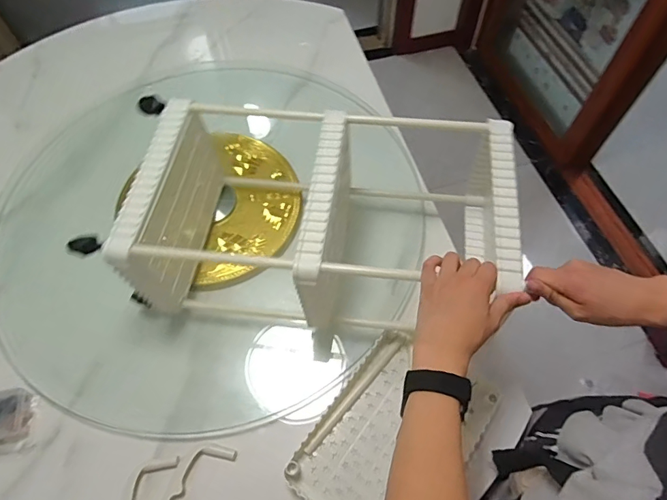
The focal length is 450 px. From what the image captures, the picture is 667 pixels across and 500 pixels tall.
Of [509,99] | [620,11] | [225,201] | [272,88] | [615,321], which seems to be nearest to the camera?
[615,321]

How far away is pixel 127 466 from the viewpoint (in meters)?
0.639

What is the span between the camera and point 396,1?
200.4 centimetres

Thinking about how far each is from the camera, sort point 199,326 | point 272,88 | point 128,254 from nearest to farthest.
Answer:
point 128,254 < point 199,326 < point 272,88

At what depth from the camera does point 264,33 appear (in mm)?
1127

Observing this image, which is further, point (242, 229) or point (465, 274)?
point (242, 229)

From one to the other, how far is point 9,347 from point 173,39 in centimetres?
82.2

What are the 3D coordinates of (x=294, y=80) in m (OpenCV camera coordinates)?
(-0.085, -0.383, 1.011)

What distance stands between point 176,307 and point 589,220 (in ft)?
5.396

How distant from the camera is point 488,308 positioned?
47.1cm

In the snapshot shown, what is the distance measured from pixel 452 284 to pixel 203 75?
0.816m

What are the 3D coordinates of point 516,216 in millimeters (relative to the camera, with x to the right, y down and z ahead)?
(228, -42, 544)

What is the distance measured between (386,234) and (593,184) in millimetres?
1431

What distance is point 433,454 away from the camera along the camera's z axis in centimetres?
35.9

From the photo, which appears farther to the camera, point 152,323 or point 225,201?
point 225,201

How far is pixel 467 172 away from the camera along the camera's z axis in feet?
5.166

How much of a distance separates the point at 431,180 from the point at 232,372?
1.155m

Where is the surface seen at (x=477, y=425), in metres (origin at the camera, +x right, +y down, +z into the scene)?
(0.213, 0.257, 0.644)

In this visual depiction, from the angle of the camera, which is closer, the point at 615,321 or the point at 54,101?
the point at 615,321

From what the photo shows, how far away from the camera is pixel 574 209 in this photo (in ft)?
5.737

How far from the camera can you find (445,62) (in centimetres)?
213.6

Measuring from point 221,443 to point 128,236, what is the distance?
0.323 metres

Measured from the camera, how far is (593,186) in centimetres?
180.3
